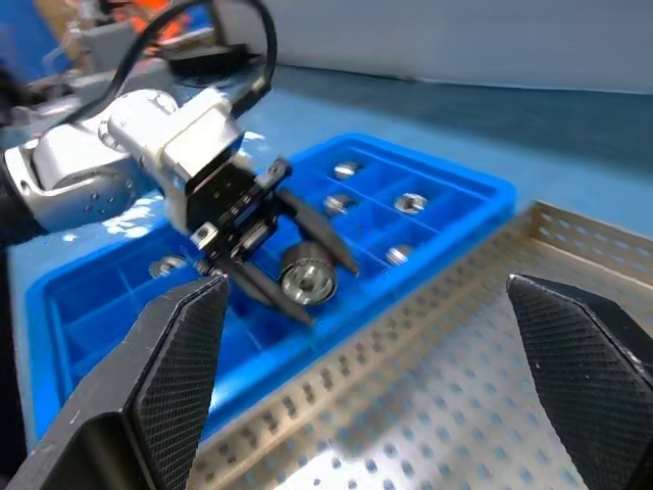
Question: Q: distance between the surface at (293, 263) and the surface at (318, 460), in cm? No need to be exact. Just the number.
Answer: 12

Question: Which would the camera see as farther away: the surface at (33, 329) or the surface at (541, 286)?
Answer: surface at (33, 329)

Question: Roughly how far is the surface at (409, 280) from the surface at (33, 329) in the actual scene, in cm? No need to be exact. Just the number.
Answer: 28

